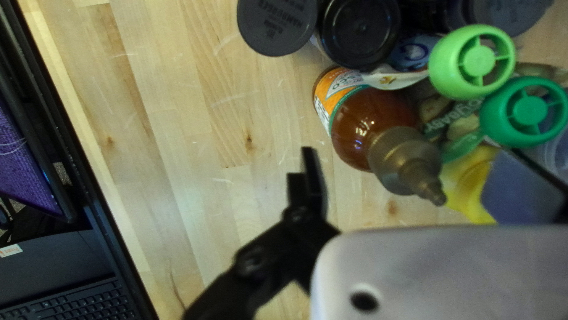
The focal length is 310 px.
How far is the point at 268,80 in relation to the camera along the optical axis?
11.07 inches

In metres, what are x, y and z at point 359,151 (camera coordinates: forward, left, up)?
(0.181, -0.047, 0.002)

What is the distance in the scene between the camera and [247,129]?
30.0cm

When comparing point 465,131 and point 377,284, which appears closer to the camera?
point 377,284

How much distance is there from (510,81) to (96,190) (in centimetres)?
35.1

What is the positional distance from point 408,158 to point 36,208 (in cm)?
39.0

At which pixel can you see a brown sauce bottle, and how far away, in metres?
(373, 124), 0.173 metres

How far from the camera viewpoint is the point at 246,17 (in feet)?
0.517

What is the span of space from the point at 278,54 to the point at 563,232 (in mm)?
134

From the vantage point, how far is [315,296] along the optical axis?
6.9 cm

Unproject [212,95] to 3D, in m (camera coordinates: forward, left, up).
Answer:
(0.285, 0.061, 0.055)

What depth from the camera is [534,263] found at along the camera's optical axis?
7.0 cm

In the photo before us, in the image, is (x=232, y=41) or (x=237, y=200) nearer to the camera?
(x=232, y=41)

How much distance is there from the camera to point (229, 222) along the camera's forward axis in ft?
1.132

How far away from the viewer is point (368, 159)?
170mm

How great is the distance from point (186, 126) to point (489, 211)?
0.805ft

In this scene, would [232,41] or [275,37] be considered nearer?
[275,37]

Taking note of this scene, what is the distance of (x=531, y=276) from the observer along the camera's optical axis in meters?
0.067
